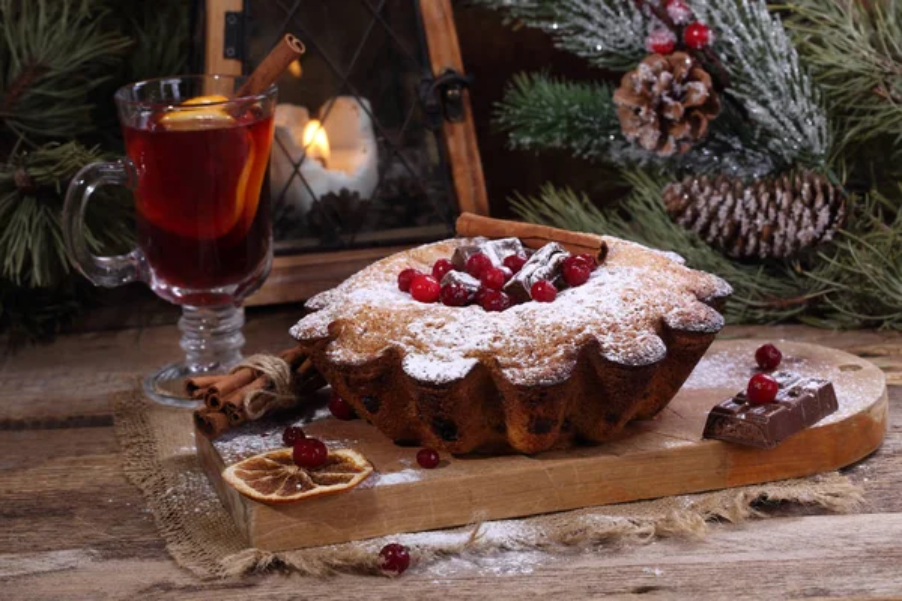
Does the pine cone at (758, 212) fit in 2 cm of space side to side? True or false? false
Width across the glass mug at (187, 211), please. 9.7 cm
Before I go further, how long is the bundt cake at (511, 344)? 16.7 cm
